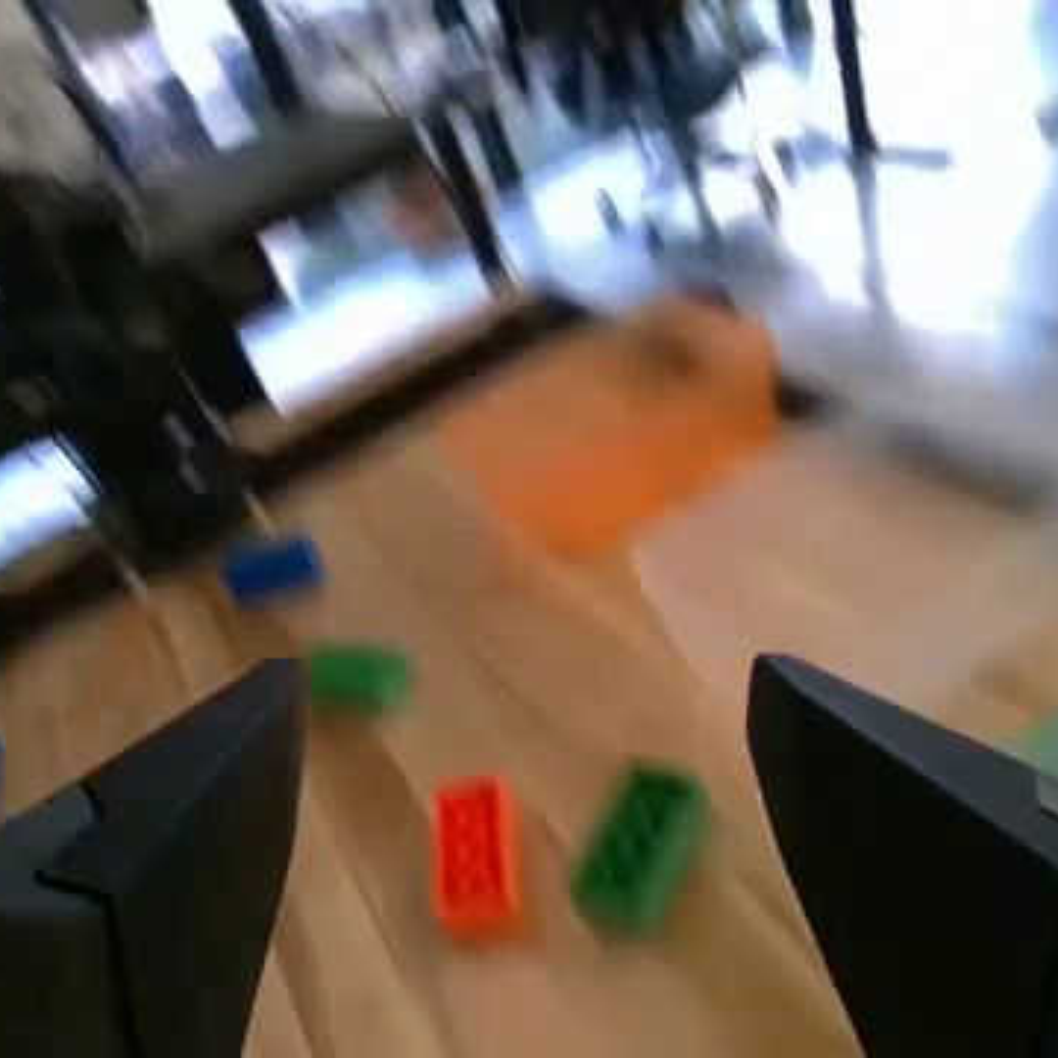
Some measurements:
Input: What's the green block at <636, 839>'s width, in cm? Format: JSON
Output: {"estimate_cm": 4.0}
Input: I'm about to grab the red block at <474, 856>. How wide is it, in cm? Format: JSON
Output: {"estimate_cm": 3.8}
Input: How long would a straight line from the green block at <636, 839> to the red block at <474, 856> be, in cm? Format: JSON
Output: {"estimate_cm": 6.7}
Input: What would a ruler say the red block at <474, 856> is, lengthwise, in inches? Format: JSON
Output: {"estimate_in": 2.7}
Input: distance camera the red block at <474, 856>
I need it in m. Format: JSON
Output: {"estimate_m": 0.394}
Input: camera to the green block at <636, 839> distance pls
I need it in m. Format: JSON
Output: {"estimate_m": 0.376}
